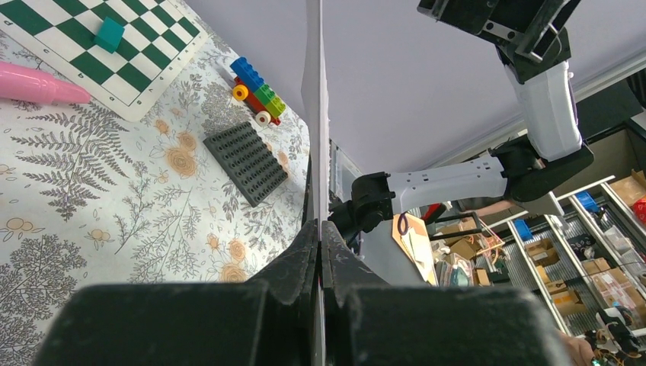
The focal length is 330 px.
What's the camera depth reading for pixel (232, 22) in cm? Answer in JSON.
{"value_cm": 69.9}
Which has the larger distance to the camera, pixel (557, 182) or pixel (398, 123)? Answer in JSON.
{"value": "pixel (398, 123)"}
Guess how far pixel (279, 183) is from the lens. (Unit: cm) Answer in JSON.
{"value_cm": 58.8}
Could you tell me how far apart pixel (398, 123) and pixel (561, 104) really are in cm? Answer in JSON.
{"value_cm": 46.4}
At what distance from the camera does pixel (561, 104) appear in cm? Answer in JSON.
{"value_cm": 42.9}
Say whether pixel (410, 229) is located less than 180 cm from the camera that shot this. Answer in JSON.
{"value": true}
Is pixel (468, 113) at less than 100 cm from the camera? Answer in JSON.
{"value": true}
